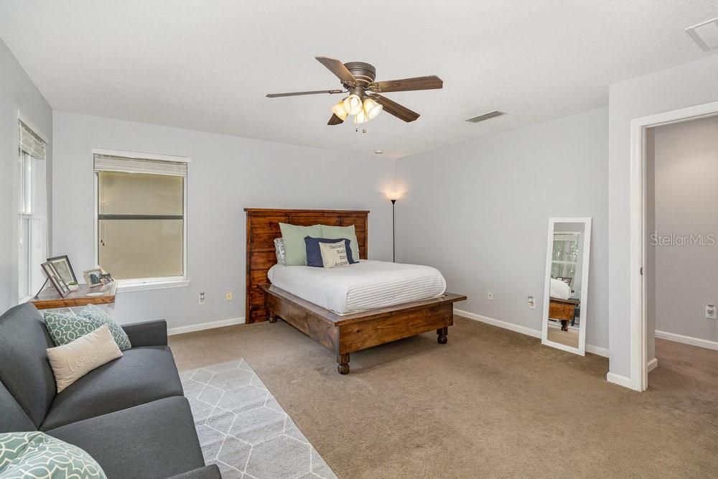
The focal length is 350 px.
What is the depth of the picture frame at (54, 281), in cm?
273.4
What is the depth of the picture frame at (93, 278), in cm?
321.1
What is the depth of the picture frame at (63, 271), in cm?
309.8
